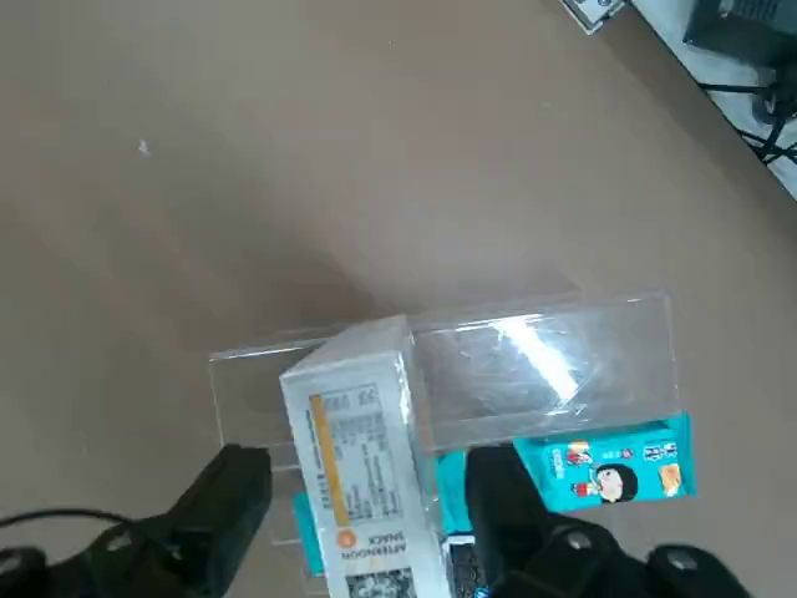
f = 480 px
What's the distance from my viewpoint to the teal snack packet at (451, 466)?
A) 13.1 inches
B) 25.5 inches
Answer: A)
